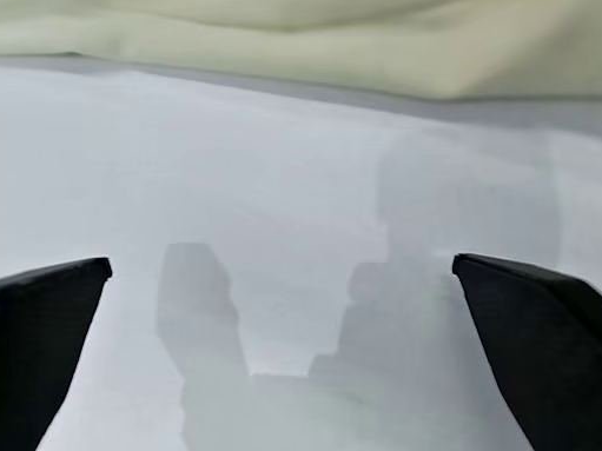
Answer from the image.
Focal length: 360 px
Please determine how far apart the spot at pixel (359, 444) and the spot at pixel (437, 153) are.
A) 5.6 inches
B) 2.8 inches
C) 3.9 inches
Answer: C
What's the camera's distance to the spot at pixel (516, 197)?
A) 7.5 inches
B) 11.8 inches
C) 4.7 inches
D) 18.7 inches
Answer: C
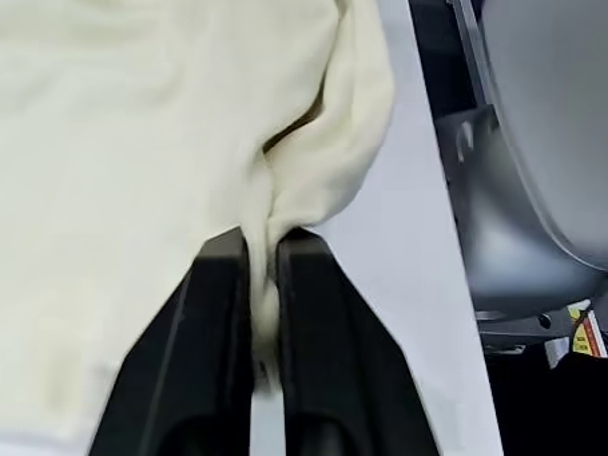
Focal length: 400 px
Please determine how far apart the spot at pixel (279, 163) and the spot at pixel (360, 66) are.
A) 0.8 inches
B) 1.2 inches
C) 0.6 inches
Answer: B
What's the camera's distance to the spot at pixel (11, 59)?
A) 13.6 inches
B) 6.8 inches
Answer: B
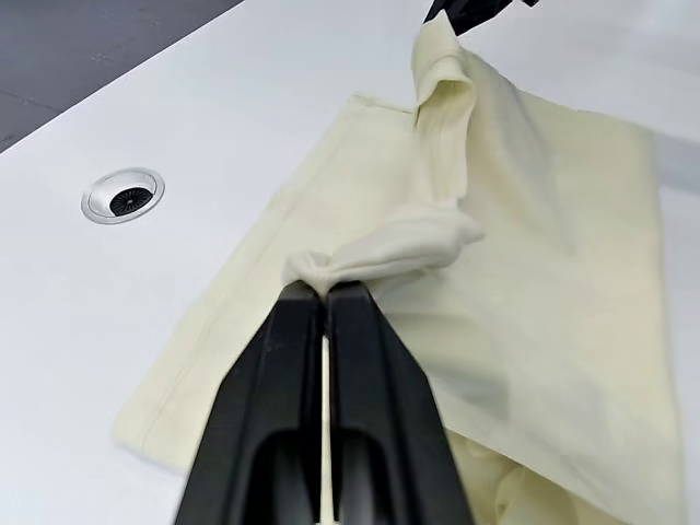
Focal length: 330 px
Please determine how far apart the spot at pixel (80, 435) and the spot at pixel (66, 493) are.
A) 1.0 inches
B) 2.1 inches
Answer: A
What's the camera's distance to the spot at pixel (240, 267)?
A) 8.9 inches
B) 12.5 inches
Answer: A
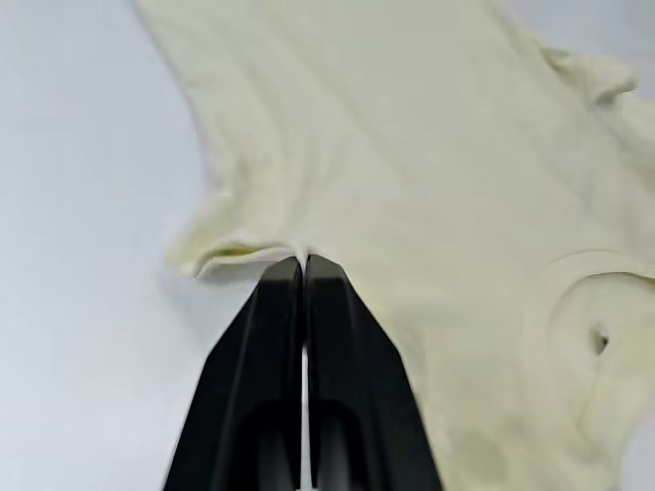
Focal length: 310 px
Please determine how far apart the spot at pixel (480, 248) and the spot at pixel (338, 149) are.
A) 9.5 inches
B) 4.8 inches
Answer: B
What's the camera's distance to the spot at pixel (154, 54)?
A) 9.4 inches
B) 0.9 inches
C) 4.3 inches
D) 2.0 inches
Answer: A
